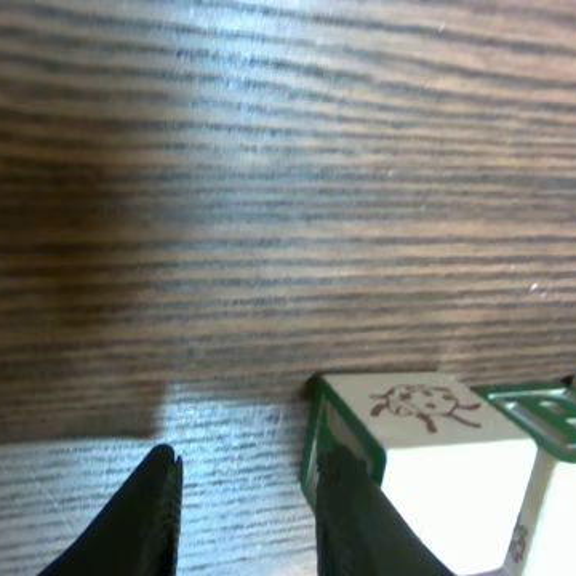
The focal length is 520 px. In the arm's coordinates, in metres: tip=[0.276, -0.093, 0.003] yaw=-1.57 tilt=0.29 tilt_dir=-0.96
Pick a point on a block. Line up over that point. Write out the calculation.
Block: at (444, 450)
Spot straight below the gripper: (220, 430)
Offset right in the picture ≈ 0.034 m
Offset up in the picture ≈ 0.008 m (measured in the arm's xy plane; from this camera angle, the point appears below the landing spot)
Picture right, in the arm's axes = (cos(yaw), sin(yaw)) = (cos(-1.57), sin(-1.57)) = (0.001, -1.000)
Picture up, in the arm's axes = (-sin(yaw), cos(yaw)) = (1.000, 0.001)
Move = offset right × picture right + offset up × picture up = 0.034 × (0.001, -1.000) + 0.008 × (1.000, 0.001) = (0.008, -0.034) m
Target = tip + move = (0.276, -0.093) + (0.008, -0.034) = (0.284, -0.127) m
Length of the move = √(0.008² + (-0.034)²) = 0.035 m
Lined up to begin with (within 0.02 m)? 0.035 ≥ 0.02, so no
